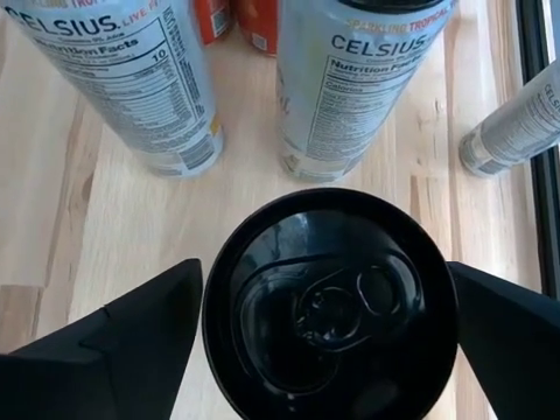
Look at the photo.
Operator: If I tell someone to run a cable straight from the camera to one object, which needs more cable, the slim can near 356,42 or the red can near 266,36?
Robot: the red can
Operator: When the slim can near 356,42 is spotted after the red can near 266,36 during a straight side-to-side glance across the photo, toward which side, left or right, is the glance moving?
Robot: right
Operator: If the red can near 266,36 is towed to the left on screen, is it being pulled toward the slim can near 356,42?
Robot: no
Operator: If the red can near 266,36 were moved to exactly where the slim can near 356,42 is, would it look smaller in the photo?
Robot: no
